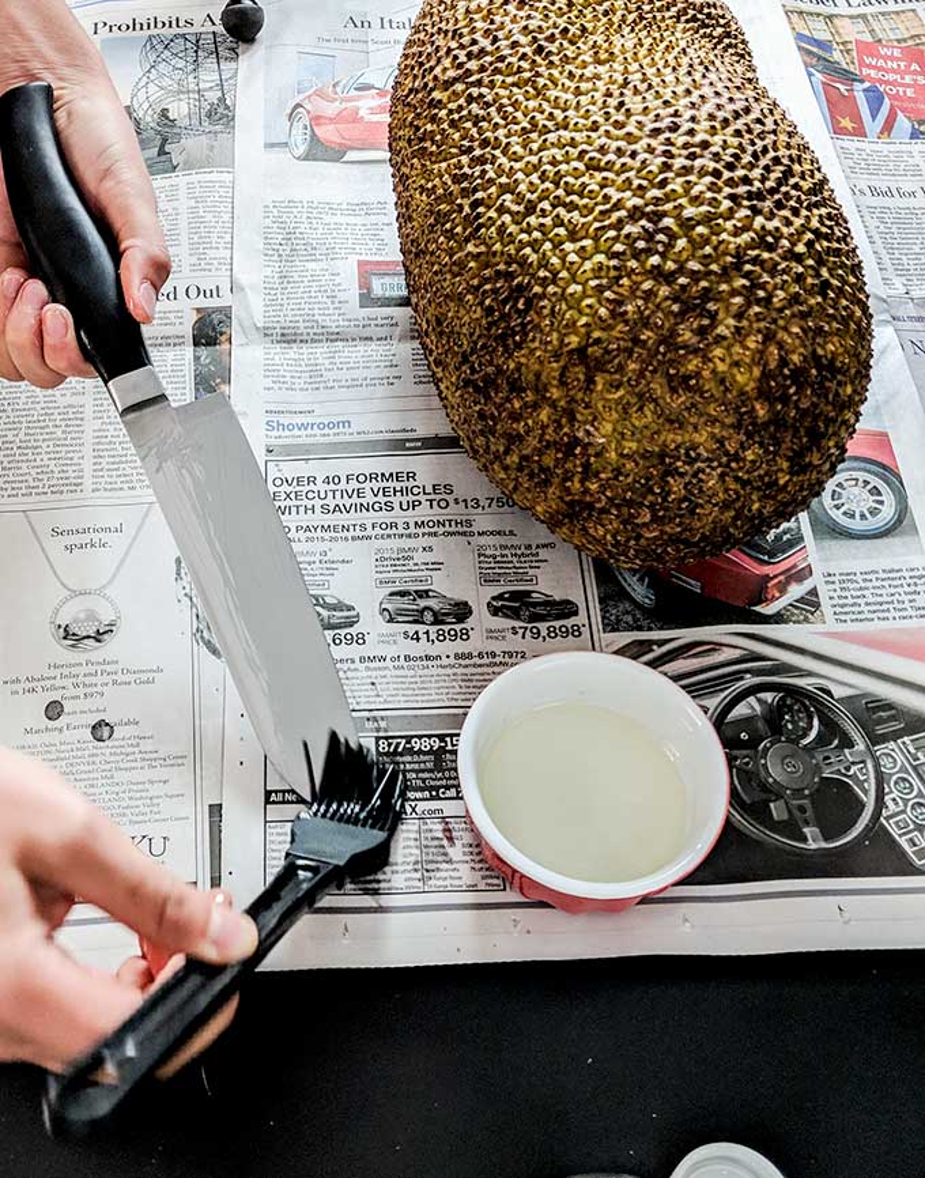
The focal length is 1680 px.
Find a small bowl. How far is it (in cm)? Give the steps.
Pixel: (623, 701)
Endpoints: (490, 684), (708, 850)
Size in pixels = √((708 - 490)² + (850 - 684)²) = 274 px
Actual size ≈ 9.2 cm
Depth = focal length × actual size / size in pixels = 1680 × 9.2 / 274 = 56.4 cm
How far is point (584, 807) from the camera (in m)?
0.560
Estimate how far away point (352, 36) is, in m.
0.772
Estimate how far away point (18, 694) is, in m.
0.596
